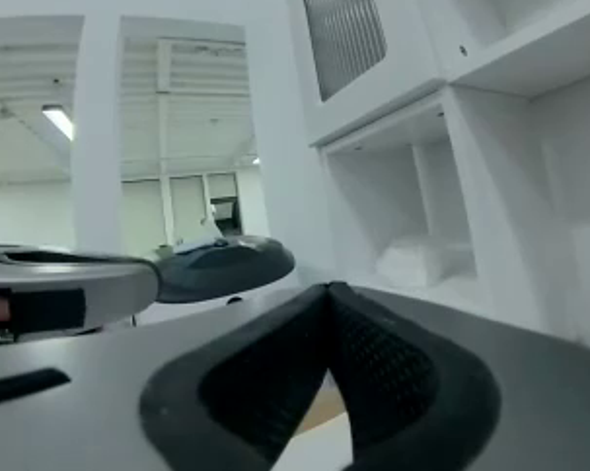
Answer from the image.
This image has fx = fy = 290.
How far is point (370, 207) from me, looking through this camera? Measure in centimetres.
53.0 cm
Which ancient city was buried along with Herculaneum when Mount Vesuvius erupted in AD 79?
Pompeii was buried along with Herculaneum in that eruption.
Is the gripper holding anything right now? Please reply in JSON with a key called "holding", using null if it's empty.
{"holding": null}
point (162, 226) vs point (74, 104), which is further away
point (162, 226)
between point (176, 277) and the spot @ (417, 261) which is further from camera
point (176, 277)
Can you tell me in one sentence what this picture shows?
A close-up wrist view of dark gripper fingers in front of white shelves holding a pale white object, with rounded grey and black equipment on the left and a bright room seen through openings behind.
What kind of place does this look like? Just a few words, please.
Indoor room with white shelving
